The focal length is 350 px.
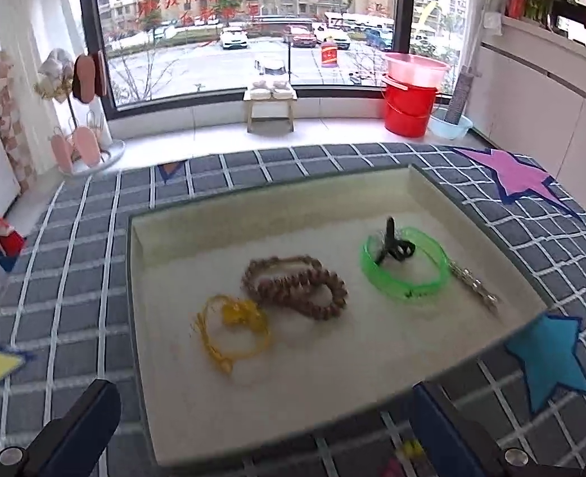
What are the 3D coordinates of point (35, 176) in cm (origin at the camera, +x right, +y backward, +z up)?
(-137.3, -148.7, 38.7)

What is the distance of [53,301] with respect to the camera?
237 millimetres

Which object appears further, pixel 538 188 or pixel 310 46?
pixel 310 46

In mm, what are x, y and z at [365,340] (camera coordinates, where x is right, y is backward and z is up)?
(49, -222, -67)

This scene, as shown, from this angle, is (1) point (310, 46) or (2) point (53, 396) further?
(1) point (310, 46)

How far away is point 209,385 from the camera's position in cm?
19.2

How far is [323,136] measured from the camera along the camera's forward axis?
71.22 inches

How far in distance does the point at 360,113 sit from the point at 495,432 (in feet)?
6.840

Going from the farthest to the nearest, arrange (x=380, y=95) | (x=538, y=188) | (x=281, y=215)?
(x=380, y=95)
(x=538, y=188)
(x=281, y=215)

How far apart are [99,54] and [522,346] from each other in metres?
1.841

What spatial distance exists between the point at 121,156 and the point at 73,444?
1.858 meters

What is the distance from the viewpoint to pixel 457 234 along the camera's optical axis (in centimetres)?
31.1

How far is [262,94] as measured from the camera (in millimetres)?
1711

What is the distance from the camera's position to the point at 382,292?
256mm

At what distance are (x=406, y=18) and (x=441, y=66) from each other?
36.7 centimetres

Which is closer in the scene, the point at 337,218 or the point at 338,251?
the point at 338,251

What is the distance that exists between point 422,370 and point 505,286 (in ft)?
0.402

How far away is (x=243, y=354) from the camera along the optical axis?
208 mm

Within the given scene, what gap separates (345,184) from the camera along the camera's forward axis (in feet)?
1.098

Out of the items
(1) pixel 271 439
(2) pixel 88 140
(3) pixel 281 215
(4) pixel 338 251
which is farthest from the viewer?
(2) pixel 88 140

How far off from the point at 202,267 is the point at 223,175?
0.150 m

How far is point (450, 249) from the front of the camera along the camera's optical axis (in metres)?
0.302

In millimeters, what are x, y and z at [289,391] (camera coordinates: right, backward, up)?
(-1, -192, -90)
